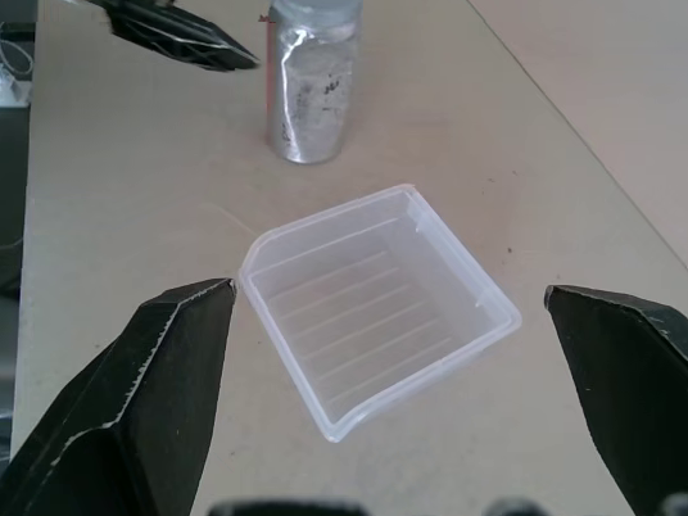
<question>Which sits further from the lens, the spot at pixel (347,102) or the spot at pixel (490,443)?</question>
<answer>Seen from the camera, of the spot at pixel (490,443) and the spot at pixel (347,102) the further one is the spot at pixel (347,102).</answer>
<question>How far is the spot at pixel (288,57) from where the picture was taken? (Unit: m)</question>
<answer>The depth of the spot at pixel (288,57) is 0.279 m.</answer>
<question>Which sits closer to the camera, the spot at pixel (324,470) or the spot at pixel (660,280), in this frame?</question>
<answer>Measured from the camera, the closer of the spot at pixel (324,470) and the spot at pixel (660,280) is the spot at pixel (324,470).</answer>
